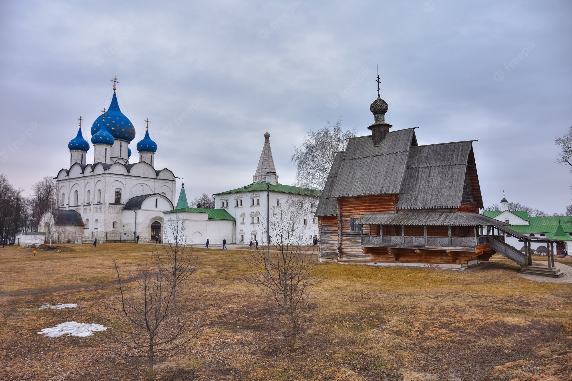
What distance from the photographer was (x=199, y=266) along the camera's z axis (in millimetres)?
21781

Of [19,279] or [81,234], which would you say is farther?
[81,234]

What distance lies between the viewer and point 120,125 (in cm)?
5184

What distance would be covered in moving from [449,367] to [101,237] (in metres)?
47.5

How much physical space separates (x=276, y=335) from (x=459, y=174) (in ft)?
50.7

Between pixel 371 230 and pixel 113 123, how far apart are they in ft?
143

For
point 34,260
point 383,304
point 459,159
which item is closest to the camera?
point 383,304

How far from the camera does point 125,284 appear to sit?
15.2 m

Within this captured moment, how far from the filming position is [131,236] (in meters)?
46.8

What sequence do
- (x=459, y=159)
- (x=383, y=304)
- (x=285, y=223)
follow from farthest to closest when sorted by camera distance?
1. (x=285, y=223)
2. (x=459, y=159)
3. (x=383, y=304)

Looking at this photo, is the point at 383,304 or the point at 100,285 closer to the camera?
the point at 383,304

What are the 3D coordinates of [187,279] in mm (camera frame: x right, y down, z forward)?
(-4481, 4044, 16453)

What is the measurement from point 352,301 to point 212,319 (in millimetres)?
4508

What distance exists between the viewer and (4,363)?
6723mm

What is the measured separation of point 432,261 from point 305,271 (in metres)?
8.39

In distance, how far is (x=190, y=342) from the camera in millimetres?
7957

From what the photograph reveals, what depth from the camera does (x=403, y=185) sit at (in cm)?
2123

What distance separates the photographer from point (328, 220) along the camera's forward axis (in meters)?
24.5

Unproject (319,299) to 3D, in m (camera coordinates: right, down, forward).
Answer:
(1.09, 3.62, 11.93)

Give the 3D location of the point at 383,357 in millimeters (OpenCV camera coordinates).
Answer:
(1859, 3169, 6844)

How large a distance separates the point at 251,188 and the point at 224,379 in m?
38.7

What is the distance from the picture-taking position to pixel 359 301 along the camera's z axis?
11.6m

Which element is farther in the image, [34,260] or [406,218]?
[34,260]
